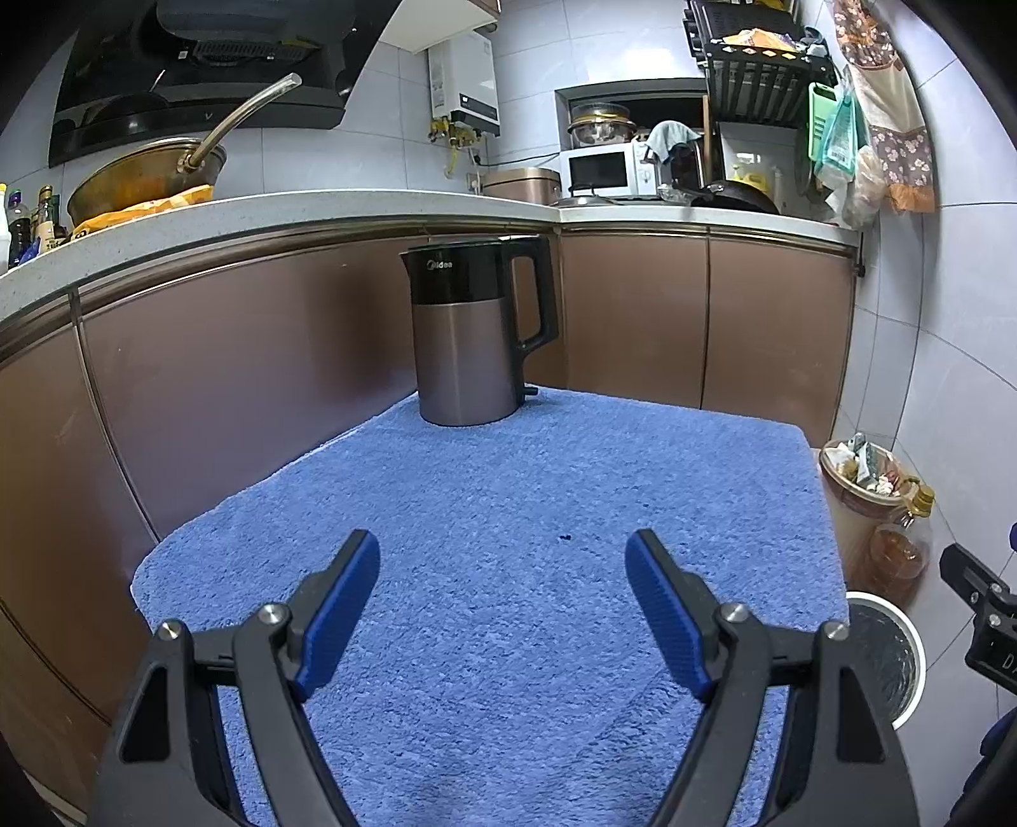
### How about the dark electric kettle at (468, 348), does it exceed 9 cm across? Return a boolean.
true

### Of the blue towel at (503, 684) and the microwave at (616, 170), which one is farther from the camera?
microwave

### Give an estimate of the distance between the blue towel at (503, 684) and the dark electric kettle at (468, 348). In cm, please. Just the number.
38.9

